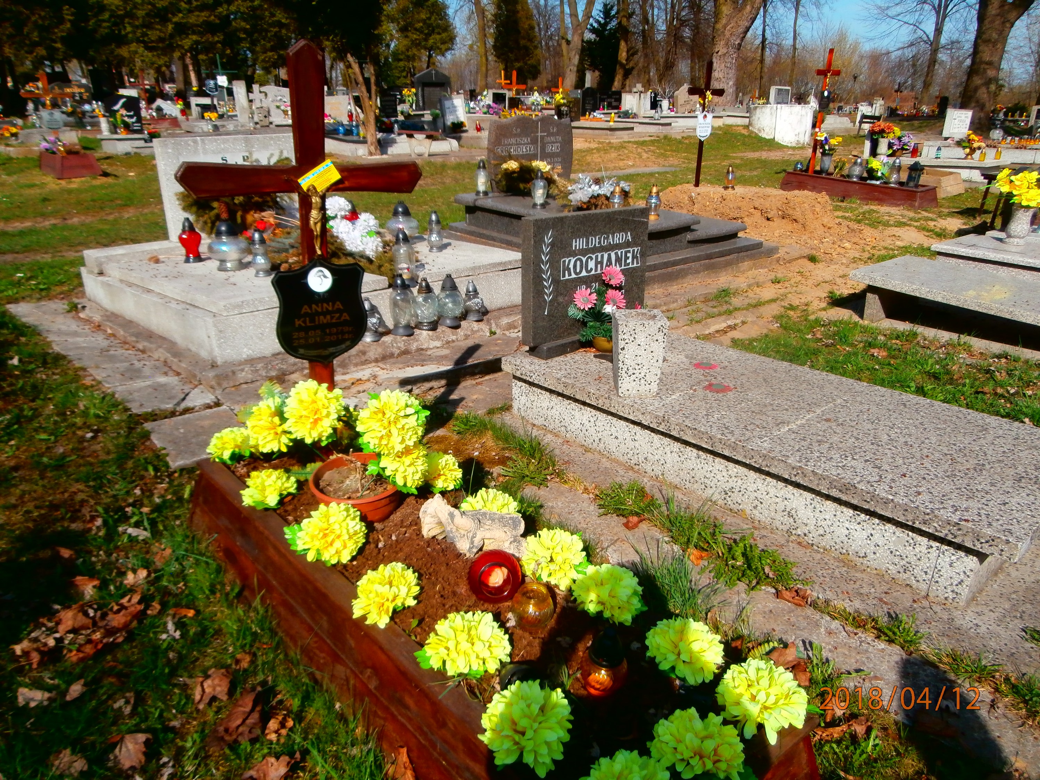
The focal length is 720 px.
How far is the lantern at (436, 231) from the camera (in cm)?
460.6
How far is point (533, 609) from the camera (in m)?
1.43
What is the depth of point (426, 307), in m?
3.85
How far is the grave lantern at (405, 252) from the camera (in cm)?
414.3
